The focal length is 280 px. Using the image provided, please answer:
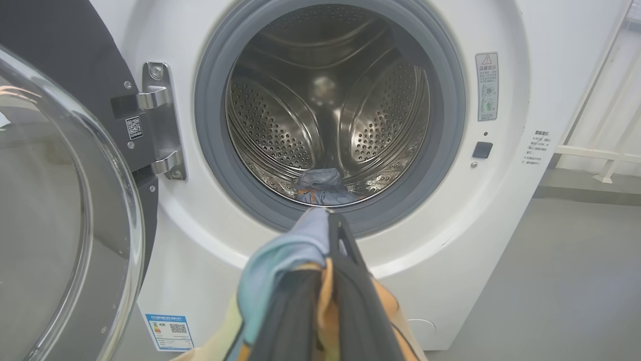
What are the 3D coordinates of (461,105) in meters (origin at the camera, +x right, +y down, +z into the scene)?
(0.167, -0.089, 0.315)

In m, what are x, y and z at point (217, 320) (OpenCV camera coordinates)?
(-0.168, 0.229, 0.461)

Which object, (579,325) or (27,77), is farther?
(579,325)

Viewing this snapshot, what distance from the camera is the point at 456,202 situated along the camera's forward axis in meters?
0.384

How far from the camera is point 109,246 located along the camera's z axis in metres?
0.221

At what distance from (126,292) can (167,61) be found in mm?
222

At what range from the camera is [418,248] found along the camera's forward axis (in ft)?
1.369

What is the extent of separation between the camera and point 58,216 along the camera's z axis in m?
0.208

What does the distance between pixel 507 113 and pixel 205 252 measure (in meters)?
0.434

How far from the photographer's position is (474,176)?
1.196ft

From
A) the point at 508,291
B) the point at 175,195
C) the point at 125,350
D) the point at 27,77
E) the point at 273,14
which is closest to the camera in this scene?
the point at 27,77

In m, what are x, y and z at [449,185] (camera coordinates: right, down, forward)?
(0.178, 0.006, 0.371)

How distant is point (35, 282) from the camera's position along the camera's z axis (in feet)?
0.664

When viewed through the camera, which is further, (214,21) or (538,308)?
(538,308)

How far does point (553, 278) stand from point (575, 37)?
781mm

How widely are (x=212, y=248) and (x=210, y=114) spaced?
0.189 m

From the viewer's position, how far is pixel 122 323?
0.209 metres

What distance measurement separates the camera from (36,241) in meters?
0.196

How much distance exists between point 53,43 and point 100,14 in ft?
0.317

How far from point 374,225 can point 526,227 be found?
2.993ft

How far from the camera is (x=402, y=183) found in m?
0.411

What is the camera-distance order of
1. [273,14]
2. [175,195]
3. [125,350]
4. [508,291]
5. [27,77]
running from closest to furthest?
1. [27,77]
2. [273,14]
3. [175,195]
4. [125,350]
5. [508,291]

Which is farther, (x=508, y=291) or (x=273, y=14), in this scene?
(x=508, y=291)
